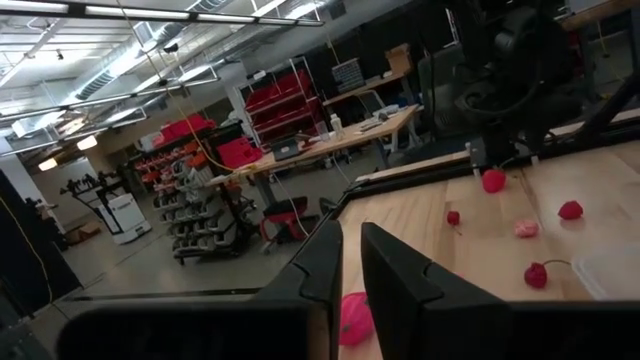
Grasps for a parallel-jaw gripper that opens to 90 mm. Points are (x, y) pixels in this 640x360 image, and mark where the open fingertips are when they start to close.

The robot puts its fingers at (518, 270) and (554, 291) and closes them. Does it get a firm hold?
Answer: Yes

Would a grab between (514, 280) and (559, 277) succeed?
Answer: Yes

